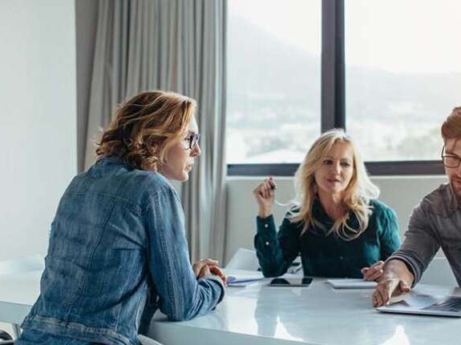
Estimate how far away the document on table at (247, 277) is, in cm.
318.8
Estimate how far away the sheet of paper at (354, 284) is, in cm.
288.1
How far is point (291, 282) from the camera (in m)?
2.979
